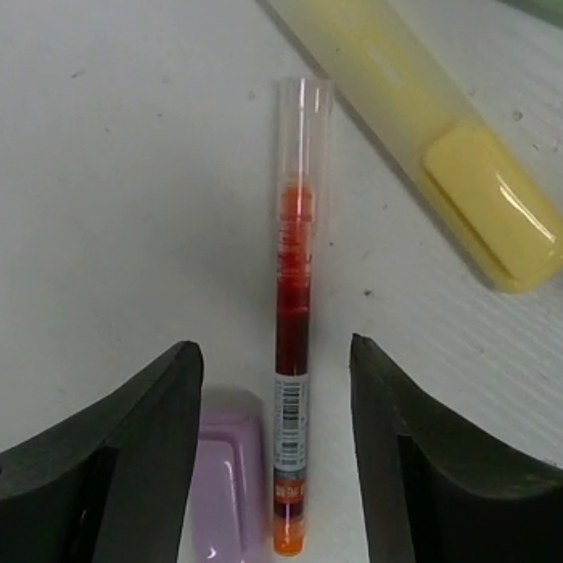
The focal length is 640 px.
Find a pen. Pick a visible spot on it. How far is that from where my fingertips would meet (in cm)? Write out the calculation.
Where the fingertips would meet: pixel (275, 353), depth: about 14.9 cm
Pen: pixel (295, 237), depth: about 17.9 cm
Ahead = object depth - fingertip depth = 17.9 - 14.9 = 3.0 cm
Right of the fingertips: about 0.5 cm
Down from the fingertips: about -2.9 cm
Total distance = sqrt(ahead^2 + right^2 + down^2) = sqrt(3.0^2 + 0.5^2 + (-2.9)^2) = 4.2 cm
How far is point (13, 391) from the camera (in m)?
0.21
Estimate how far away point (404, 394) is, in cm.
10.5
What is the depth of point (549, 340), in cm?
17.4
